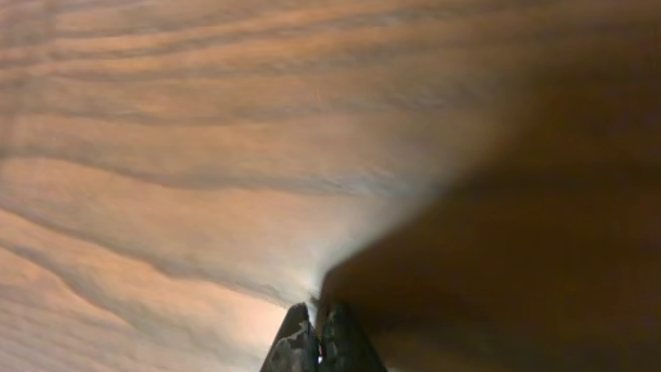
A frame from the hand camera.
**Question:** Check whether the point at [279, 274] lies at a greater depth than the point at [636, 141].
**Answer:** Yep

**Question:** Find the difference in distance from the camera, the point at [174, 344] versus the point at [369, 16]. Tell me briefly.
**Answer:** Depth difference is 3 centimeters.

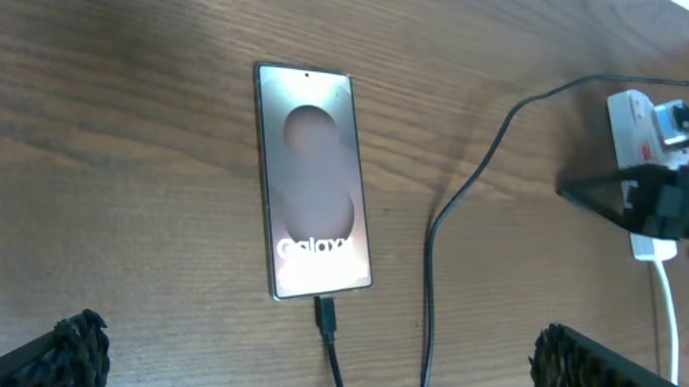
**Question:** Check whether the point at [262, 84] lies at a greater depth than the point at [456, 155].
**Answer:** Nope

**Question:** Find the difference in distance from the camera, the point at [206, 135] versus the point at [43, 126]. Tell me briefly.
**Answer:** Depth difference is 5 centimeters.

